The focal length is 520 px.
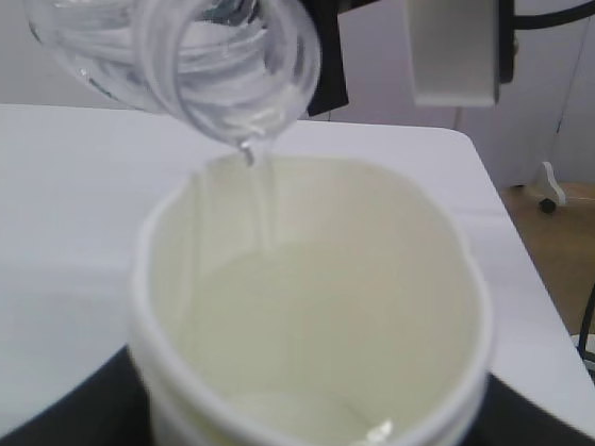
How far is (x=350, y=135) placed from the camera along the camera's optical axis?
1.730ft

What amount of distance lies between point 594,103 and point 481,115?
1.148 feet

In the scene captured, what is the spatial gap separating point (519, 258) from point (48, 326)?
0.291m

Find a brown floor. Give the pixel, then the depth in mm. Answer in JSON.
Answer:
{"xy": [567, 251], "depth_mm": 1564}

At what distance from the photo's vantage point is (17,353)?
0.864ft

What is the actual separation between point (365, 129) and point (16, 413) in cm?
41.2

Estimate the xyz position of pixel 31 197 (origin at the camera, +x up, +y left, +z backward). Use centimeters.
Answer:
(2.0, 20.6, -40.1)

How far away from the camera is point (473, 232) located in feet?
1.236

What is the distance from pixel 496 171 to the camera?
1.750 meters

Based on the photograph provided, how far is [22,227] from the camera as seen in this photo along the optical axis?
1.193ft

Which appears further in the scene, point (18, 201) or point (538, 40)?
point (538, 40)

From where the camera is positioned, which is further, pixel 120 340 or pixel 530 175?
pixel 530 175

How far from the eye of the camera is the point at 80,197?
0.403 m

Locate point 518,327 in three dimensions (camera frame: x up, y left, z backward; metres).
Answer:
(-0.057, -0.121, -0.294)

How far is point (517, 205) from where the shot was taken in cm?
177.6

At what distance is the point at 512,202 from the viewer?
5.889ft

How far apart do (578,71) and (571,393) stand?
1589 mm

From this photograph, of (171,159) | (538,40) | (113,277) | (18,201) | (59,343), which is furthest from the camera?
(538,40)
